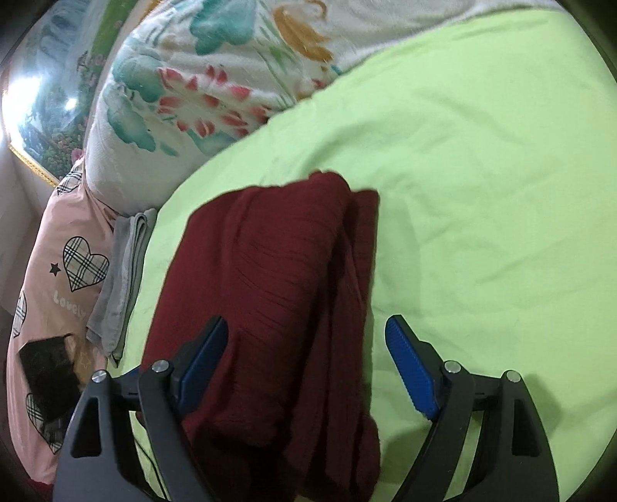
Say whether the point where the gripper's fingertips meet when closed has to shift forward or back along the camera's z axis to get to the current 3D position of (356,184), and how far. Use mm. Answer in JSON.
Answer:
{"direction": "forward", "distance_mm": 63}

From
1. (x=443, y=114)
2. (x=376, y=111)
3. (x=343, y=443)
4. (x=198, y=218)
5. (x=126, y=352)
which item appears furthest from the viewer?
(x=126, y=352)

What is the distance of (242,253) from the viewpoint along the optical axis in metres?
0.15

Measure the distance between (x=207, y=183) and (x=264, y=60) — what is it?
0.26m

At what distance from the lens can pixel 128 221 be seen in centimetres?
65.9

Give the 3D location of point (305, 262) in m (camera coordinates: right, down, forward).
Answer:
(0.000, 0.004, 0.130)

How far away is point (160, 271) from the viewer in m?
0.46

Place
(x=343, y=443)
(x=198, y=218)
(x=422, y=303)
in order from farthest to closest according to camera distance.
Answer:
(x=198, y=218) → (x=422, y=303) → (x=343, y=443)

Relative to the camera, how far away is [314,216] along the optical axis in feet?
0.47

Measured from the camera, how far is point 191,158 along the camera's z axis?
1.551 ft

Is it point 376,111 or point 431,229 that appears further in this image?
point 376,111

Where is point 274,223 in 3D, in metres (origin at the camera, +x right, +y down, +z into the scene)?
(-0.021, -0.021, 0.152)

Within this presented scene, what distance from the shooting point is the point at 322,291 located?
0.451ft

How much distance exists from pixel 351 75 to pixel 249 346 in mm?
353

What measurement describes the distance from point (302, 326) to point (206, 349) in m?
0.05

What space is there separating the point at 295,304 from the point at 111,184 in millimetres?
785

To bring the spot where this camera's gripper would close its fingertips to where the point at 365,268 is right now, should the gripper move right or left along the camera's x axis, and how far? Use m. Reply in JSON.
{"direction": "right", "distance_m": 0.036}

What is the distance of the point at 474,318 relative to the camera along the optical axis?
9.5 cm

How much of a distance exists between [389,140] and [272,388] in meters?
0.20

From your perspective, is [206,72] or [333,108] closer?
[333,108]

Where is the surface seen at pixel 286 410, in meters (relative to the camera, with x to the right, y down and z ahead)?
(-0.010, 0.079, 0.103)

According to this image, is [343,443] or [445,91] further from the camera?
[445,91]

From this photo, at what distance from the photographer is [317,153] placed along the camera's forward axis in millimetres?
238

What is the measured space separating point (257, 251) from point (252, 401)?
0.09m

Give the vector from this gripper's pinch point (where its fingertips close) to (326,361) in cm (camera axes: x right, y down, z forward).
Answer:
(1.0, 2.1, -1.0)

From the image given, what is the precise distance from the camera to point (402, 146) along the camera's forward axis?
17.1cm

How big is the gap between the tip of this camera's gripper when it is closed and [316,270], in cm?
2.9
